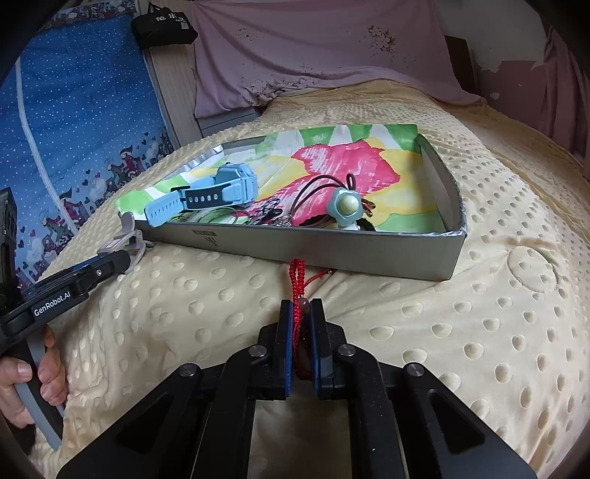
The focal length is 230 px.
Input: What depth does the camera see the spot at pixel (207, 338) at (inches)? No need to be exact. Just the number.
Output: 4
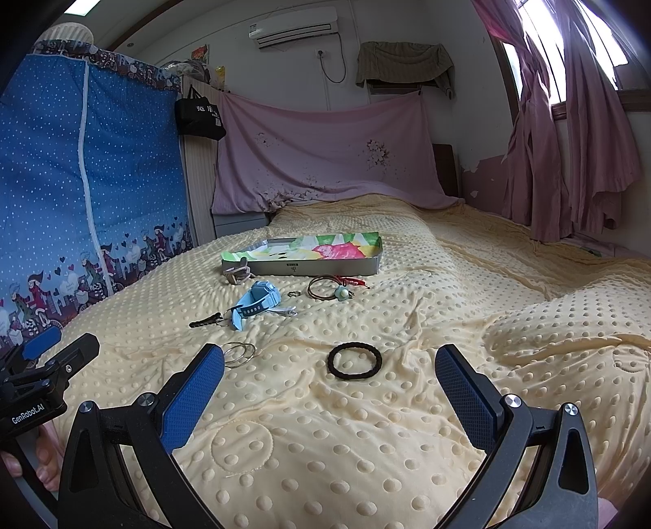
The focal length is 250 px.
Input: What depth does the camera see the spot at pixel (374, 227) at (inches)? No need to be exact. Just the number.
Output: 37
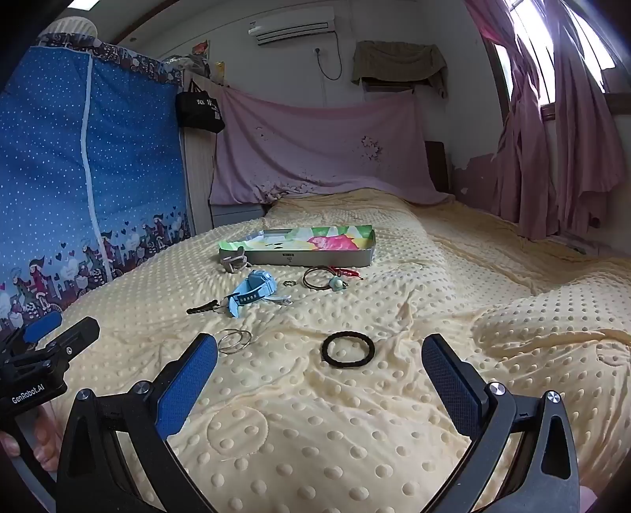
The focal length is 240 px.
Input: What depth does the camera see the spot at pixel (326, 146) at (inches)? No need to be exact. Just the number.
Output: 71
